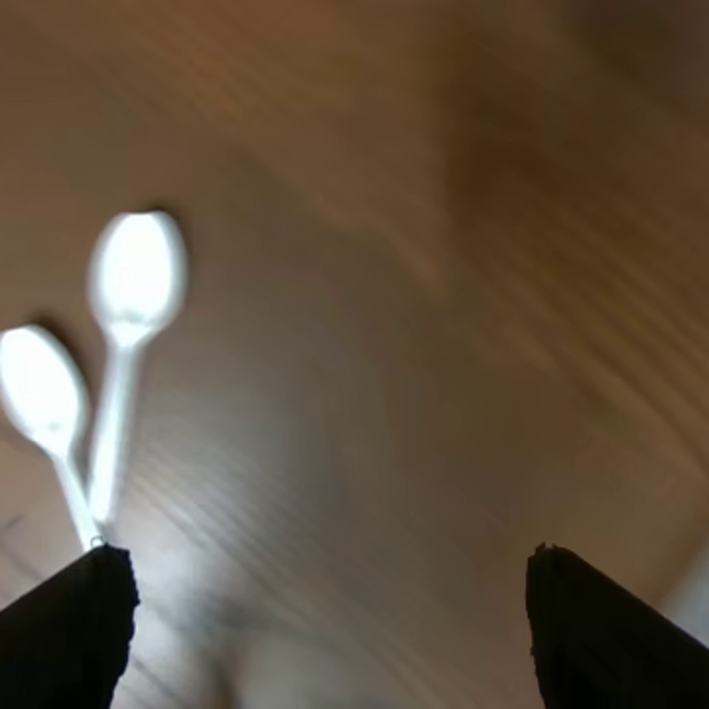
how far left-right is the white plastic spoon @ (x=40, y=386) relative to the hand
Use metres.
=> From here, 0.15 metres to the left.
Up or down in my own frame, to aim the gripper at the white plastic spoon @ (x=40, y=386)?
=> It's down.
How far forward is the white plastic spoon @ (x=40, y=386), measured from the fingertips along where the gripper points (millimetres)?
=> 217 millimetres more.
